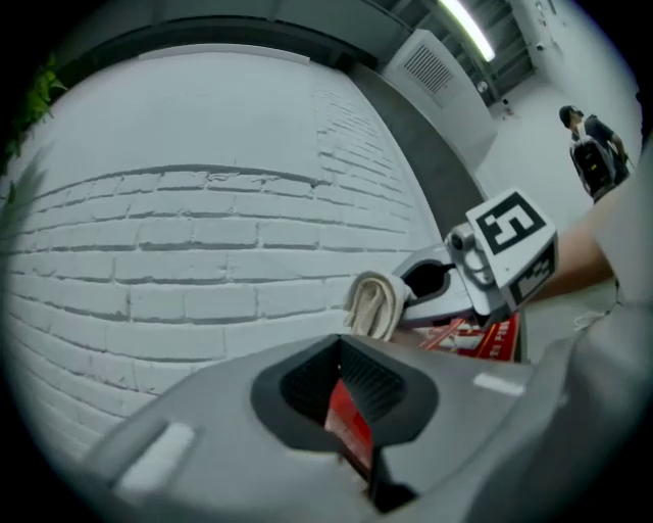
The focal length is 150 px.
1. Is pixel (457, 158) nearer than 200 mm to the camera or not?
No.
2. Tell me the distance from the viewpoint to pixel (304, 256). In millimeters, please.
Around 302 mm.
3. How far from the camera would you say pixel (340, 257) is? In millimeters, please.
I'd say 337 mm.
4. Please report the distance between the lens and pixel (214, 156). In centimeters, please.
About 27.0 cm.
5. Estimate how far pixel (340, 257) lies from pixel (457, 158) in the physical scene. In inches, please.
It comes to 23.2 in.
